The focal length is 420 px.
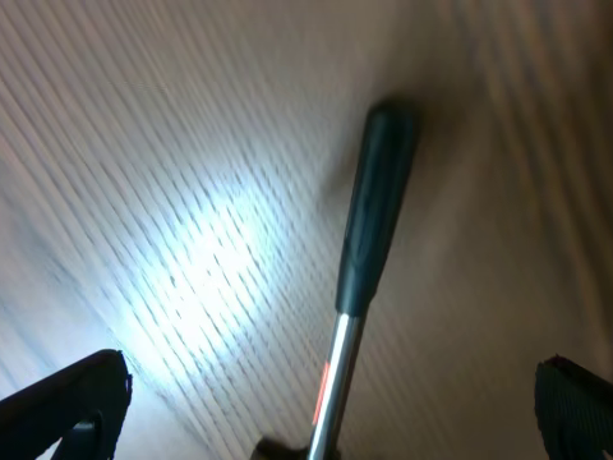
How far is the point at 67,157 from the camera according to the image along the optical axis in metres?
0.180

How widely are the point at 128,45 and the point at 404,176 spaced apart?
4.58 inches

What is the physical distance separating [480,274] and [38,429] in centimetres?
14.7

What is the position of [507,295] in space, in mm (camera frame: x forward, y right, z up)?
(163, 82, -27)

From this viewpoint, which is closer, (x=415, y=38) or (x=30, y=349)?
(x=415, y=38)

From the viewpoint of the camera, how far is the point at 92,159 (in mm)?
178

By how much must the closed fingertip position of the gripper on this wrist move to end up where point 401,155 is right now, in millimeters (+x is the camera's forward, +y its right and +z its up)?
(52, 29, 61)

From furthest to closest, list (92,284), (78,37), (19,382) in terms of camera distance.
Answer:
(19,382) → (92,284) → (78,37)

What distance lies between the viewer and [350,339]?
175 mm

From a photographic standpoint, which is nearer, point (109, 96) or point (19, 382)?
point (109, 96)

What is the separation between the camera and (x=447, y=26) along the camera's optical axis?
0.141 metres

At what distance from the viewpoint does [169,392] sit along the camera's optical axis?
8.06 inches

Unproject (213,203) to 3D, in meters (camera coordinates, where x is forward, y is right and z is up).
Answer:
(0.173, -0.038, 0.011)

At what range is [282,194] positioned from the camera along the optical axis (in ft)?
0.548

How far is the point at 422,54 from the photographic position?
145mm

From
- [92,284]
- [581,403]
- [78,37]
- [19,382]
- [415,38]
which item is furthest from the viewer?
[19,382]

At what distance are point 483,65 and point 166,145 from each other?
0.124 m

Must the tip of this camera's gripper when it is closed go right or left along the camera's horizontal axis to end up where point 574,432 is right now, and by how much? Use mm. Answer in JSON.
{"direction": "right", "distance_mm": 48}

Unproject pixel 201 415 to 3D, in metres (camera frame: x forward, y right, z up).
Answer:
(0.205, -0.051, -0.091)

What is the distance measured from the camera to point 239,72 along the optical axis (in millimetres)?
158

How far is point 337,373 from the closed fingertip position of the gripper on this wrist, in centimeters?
8.9

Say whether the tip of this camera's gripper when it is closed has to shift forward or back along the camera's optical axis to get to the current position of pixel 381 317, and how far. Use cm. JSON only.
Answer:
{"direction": "forward", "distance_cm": 8.0}

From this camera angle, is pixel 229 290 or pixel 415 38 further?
pixel 229 290

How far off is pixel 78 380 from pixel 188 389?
0.130 m

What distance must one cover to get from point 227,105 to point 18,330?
15.4cm

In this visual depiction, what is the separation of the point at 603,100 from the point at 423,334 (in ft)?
0.363

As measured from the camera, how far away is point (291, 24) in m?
0.150
